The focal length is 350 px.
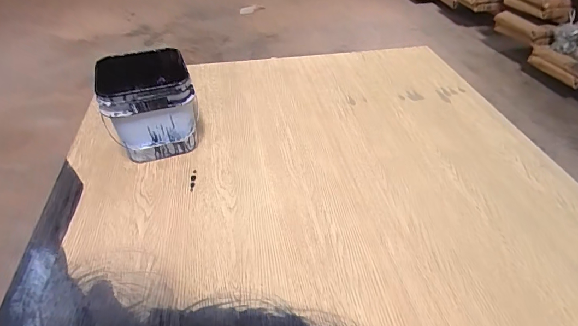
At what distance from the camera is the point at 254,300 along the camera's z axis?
613 mm

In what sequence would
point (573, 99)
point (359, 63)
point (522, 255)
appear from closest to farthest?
point (522, 255)
point (359, 63)
point (573, 99)

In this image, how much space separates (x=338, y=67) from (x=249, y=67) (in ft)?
1.052

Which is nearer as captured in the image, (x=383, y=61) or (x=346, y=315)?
(x=346, y=315)

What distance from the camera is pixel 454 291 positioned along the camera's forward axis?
2.032ft

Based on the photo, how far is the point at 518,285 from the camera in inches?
24.63

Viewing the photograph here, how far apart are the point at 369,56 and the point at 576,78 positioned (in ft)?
5.413

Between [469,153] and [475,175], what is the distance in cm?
9.4

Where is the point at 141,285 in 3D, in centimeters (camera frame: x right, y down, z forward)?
(-26.6, 22.0, 62.8)

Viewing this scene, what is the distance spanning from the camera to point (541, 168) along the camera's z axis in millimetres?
856

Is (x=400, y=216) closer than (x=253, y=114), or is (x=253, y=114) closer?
(x=400, y=216)

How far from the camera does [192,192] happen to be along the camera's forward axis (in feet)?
2.605

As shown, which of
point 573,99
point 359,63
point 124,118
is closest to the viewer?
point 124,118

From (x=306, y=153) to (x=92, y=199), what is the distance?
0.510 m

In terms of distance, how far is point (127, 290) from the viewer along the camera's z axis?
2.027ft

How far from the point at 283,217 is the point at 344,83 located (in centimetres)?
59.3

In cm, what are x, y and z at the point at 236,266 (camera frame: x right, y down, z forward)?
(-9.8, 19.5, 65.5)

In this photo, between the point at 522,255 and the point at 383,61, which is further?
the point at 383,61

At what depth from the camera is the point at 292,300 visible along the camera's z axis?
2.012ft

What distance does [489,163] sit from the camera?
0.876 metres

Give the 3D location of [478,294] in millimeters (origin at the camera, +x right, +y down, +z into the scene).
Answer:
(336, 232, 617)

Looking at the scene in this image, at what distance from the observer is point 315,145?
919 millimetres

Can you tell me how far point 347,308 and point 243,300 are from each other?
0.598 feet
